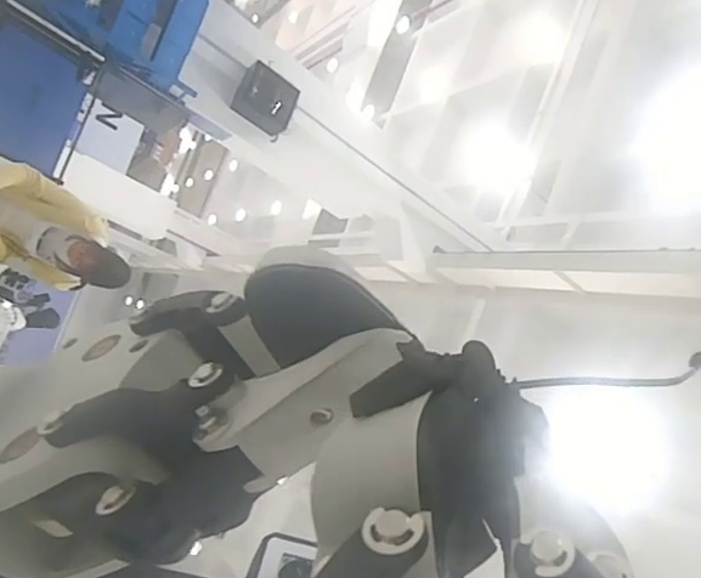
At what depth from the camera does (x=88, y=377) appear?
6.40 inches

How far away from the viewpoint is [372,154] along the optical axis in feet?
21.020

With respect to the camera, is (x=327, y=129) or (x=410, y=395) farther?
(x=327, y=129)

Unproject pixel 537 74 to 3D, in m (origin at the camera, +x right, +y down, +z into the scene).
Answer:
(1.896, -2.024, 5.585)

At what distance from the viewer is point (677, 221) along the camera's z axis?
3.797m

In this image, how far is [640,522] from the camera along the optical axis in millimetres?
3364

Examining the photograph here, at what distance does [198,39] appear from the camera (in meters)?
6.101

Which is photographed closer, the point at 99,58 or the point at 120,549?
the point at 120,549

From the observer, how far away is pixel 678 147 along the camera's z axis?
3.973m

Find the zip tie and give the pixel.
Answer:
[610, 377]

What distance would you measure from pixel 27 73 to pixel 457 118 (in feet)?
12.661

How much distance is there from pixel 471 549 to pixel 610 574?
0.035 m

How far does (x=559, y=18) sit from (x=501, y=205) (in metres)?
1.732

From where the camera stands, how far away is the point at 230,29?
6126 mm

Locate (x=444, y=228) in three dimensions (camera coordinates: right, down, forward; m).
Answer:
(1.138, -0.631, 6.419)

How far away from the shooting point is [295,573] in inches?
8.27

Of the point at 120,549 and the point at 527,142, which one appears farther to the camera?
the point at 527,142

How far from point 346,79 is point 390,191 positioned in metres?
1.437
